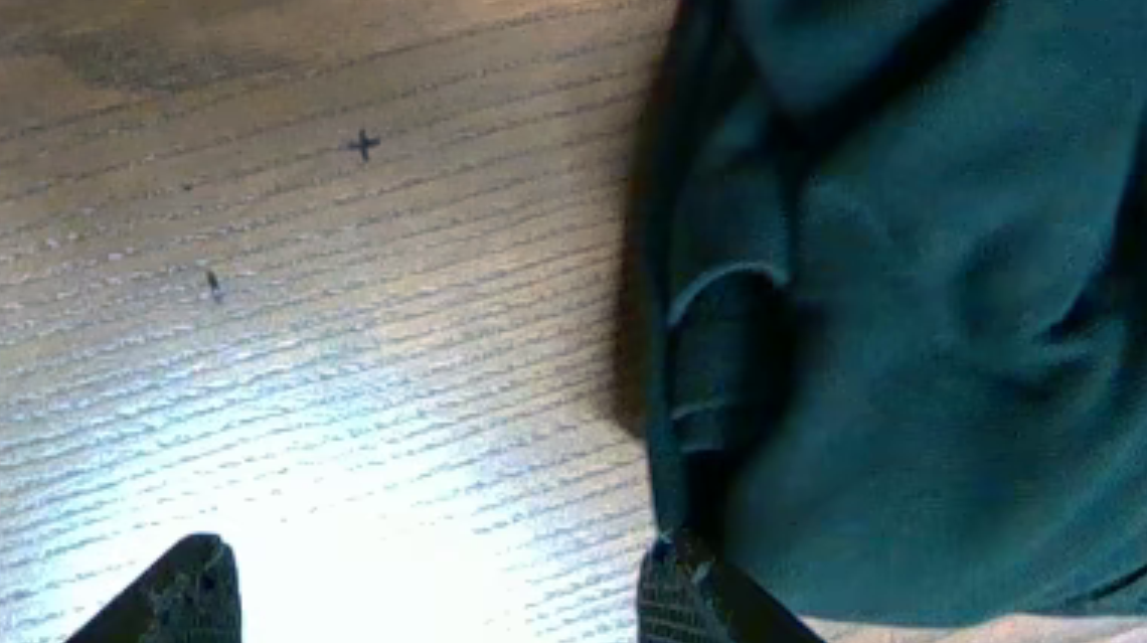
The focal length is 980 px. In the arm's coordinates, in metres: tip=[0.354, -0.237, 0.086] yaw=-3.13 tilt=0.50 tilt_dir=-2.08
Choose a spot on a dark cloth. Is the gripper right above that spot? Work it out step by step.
Dark cloth: at (1009, 381)
Where the gripper would land: (305, 403)
Error right in the picture ≈ 0.126 m
Error up in the picture ≈ 0.006 m
Picture right, in the arm's axes = (cos(yaw), sin(yaw)) = (cos(-3.13), sin(-3.13)) = (-1.000, -0.012)
Picture up, in the arm's axes = (-sin(yaw), cos(yaw)) = (0.012, -1.000)
Move = error right × picture right + error up × picture up = 0.126 × (-1.000, -0.012) + 0.006 × (0.012, -1.000) = (-0.126, -0.008) m
Goal = tip + move = (0.354, -0.237) + (-0.126, -0.008) = (0.228, -0.245) m
Distance to move = √((-0.126)² + (-0.008)²) = 0.126 m
Lined up (within 0.02 m)? 0.126 ≥ 0.02, so no
